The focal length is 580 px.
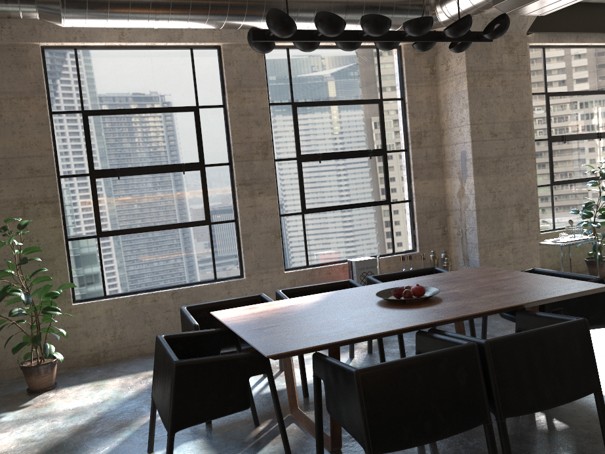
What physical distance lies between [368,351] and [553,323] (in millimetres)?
2207

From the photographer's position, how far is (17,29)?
5.42 meters

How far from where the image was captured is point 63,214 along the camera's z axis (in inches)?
226

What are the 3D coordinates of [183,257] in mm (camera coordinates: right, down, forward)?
(-1275, 326, 6210)

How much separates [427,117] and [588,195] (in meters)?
2.91

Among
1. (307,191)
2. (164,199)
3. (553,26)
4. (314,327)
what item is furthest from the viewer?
(553,26)

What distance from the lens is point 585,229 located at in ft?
25.3

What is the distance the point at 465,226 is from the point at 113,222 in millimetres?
4054

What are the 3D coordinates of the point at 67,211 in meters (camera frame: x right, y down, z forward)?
(-2.33, -0.15, 5.77)

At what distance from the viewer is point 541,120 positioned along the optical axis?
795cm

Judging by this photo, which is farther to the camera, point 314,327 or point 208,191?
point 208,191

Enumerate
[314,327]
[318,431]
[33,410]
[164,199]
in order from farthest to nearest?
[164,199] → [33,410] → [314,327] → [318,431]

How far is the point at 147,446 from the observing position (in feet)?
12.2

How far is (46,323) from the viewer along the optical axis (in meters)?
5.67

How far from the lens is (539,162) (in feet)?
26.1

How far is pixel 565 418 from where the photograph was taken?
11.9 ft

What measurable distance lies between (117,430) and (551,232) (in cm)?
628

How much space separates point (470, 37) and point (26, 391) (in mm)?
4707

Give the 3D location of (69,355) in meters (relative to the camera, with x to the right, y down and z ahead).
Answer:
(-2.31, 1.28, 5.76)

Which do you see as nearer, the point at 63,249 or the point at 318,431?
the point at 318,431

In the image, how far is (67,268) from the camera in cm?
573

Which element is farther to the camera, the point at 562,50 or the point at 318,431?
the point at 562,50

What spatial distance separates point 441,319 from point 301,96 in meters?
3.95
